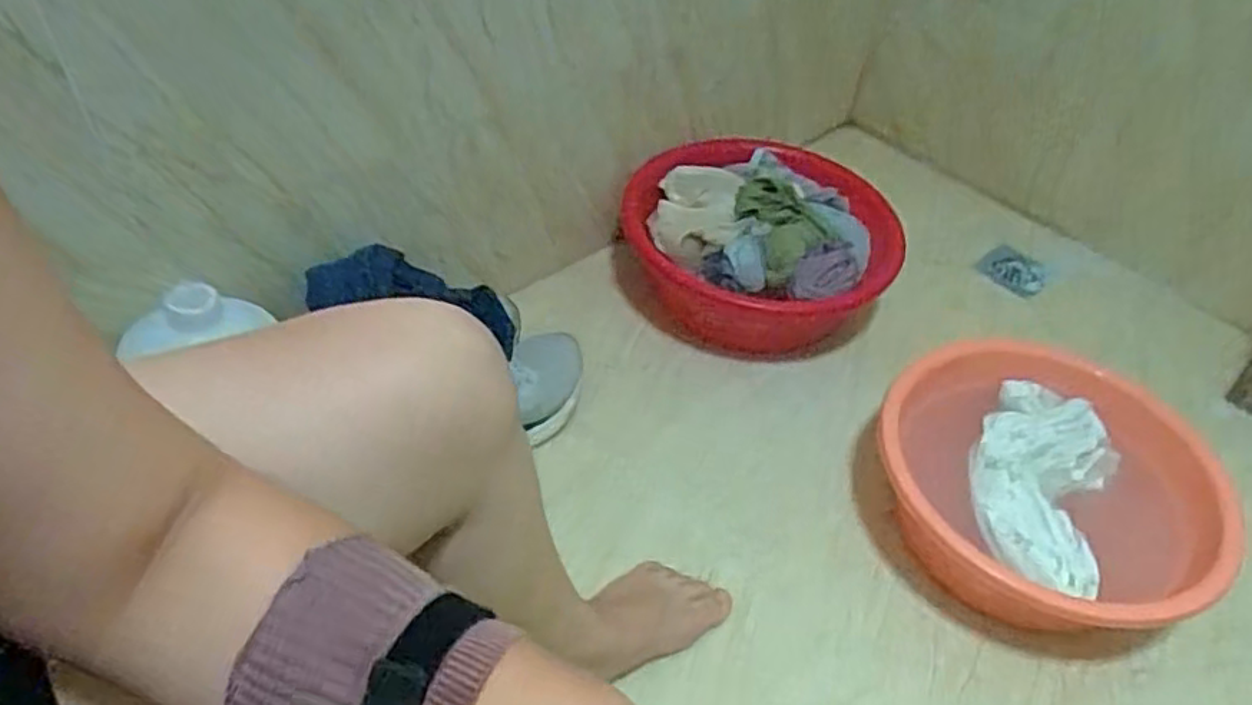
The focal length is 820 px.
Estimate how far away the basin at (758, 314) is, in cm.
114.8
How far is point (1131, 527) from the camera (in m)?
0.809
